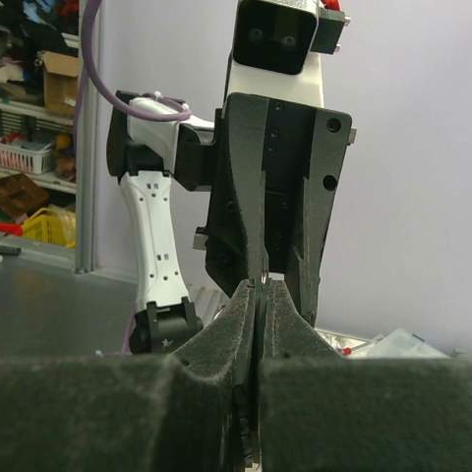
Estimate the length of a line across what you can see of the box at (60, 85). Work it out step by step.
Actual size ≈ 29.5 cm
Edges: (60, 54), (60, 113)
Size in pixels = 113 − 54 = 59 px
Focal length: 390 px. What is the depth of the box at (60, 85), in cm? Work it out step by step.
Distance = focal length × actual size ÷ size in pixels = 390 × 29.5 ÷ 59 = 195.0 cm
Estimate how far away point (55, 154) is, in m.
2.403
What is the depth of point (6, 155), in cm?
224.2
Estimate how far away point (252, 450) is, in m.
0.072
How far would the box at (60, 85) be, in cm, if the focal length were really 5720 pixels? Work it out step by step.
Distance = focal length × actual size ÷ size in pixels = 5720 × 29.5 ÷ 59 = 2860.0 cm
